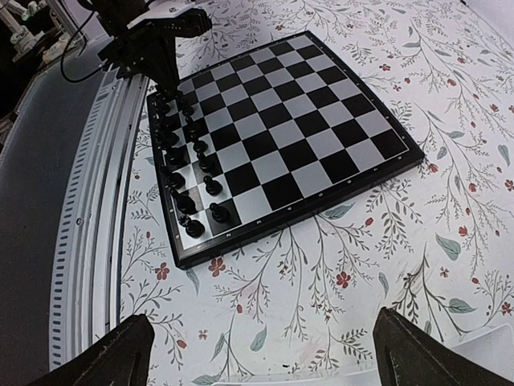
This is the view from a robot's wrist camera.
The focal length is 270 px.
Query: For alignment with the board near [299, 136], how should the TCP move sideways and vertically in the tool frame? [m] A rough figure will do. Answer in a sentence.
Result: To face the board head-on, the hand should translate 0.04 meters right and 0.02 meters up.
Query: Tell the distance of the fingers tips to the black pawn near [213, 186]. [m] A rough figure will do. Answer in a sentence.
Result: The black pawn near [213, 186] is located 0.20 meters from the end effector's fingertips.
Query: Approach-axis distance from fingertips to the board, please. [m] A rough figure will do. Answer in a sentence.
Result: Counting only the direction the gripper points, the board is ahead of the jaw tips by 0.23 meters.
